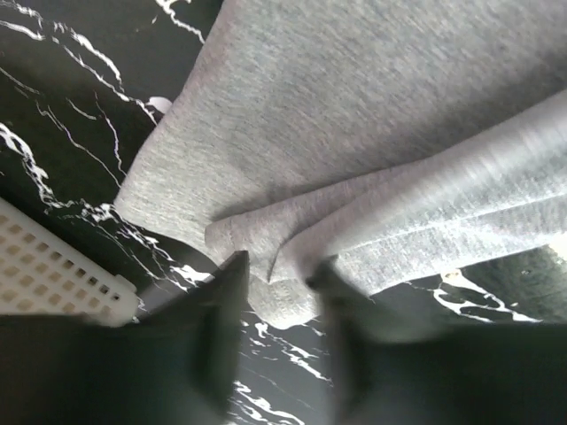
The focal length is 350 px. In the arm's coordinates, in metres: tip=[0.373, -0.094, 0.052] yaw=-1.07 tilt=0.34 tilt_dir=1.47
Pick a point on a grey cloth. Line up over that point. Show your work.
Grey cloth: pixel (368, 132)
Going straight down, the gripper lands at: (293, 228)
Error right in the image ≈ 0.026 m
Error up in the image ≈ 0.046 m
Image right, in the arm's axes = (cos(yaw), sin(yaw)) = (cos(-1.07), sin(-1.07)) = (0.480, -0.877)
Image up, in the arm's axes = (-sin(yaw), cos(yaw)) = (0.877, 0.480)
Move = error right × image right + error up × image up = 0.026 × (0.480, -0.877) + 0.046 × (0.877, 0.480) = (0.053, -0.001) m
Goal = tip + move = (0.373, -0.094) + (0.053, -0.001) = (0.426, -0.095) m
Length of the move = √(0.053² + (-0.001)²) = 0.053 m
Lined up before the move (within 0.02 m)? 0.053 ≥ 0.02, so no
